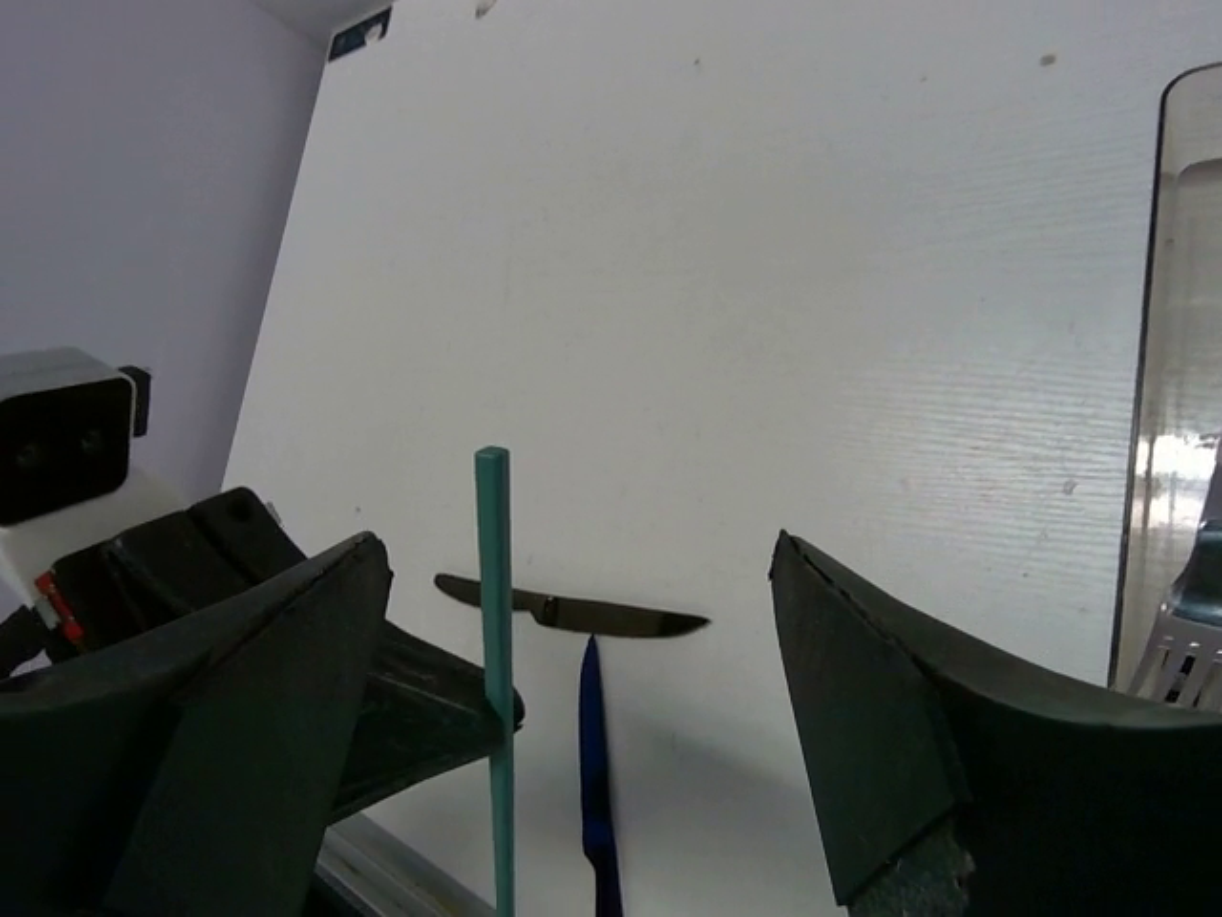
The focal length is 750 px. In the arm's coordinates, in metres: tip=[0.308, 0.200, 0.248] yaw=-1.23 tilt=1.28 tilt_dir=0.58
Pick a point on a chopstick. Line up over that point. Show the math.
Chopstick: at (499, 669)
Going straight down, the gripper lands at: (929, 637)
Error right in the image ≈ -0.055 m
Error up in the image ≈ -0.020 m
Image right, in the arm's axes = (cos(yaw), sin(yaw)) = (cos(-1.23), sin(-1.23)) = (0.334, -0.942)
Image up, in the arm's axes = (-sin(yaw), cos(yaw)) = (0.942, 0.334)
Move = error right * image right + error up * image up = -0.055 * (0.334, -0.942) + (-0.020) * (0.942, 0.334) = (-0.037, 0.045) m
Target = tip + move = (0.308, 0.200) + (-0.037, 0.045) = (0.271, 0.245) m
Length of the move = sqrt((-0.037)^2 + 0.045^2) = 0.058 m
Lined up already (within 0.02 m)? 0.058 >= 0.02, so no
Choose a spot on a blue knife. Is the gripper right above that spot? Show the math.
Blue knife: at (596, 784)
Going straight down, the gripper lands at: (929, 637)
Error right in the image ≈ -0.184 m
Error up in the image ≈ -0.068 m
Image right, in the arm's axes = (cos(yaw), sin(yaw)) = (cos(-1.23), sin(-1.23)) = (0.334, -0.942)
Image up, in the arm's axes = (-sin(yaw), cos(yaw)) = (0.942, 0.334)
Move = error right * image right + error up * image up = -0.184 * (0.334, -0.942) + (-0.068) * (0.942, 0.334) = (-0.126, 0.151) m
Target = tip + move = (0.308, 0.200) + (-0.126, 0.151) = (0.182, 0.351) m
Length of the move = sqrt((-0.126)^2 + 0.151^2) = 0.197 m
Lined up (within 0.02 m)? 0.197 >= 0.02, so no
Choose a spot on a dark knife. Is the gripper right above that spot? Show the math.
Dark knife: at (575, 612)
Going straight down, the gripper lands at: (929, 637)
Error right in the image ≈ -0.197 m
Error up in the image ≈ 0.025 m
Image right, in the arm's axes = (cos(yaw), sin(yaw)) = (cos(-1.23), sin(-1.23)) = (0.334, -0.942)
Image up, in the arm's axes = (-sin(yaw), cos(yaw)) = (0.942, 0.334)
Move = error right * image right + error up * image up = -0.197 * (0.334, -0.942) + 0.025 * (0.942, 0.334) = (-0.042, 0.194) m
Target = tip + move = (0.308, 0.200) + (-0.042, 0.194) = (0.266, 0.394) m
Length of the move = sqrt((-0.042)^2 + 0.194^2) = 0.198 m
Lined up (within 0.02 m)? 0.198 >= 0.02, so no
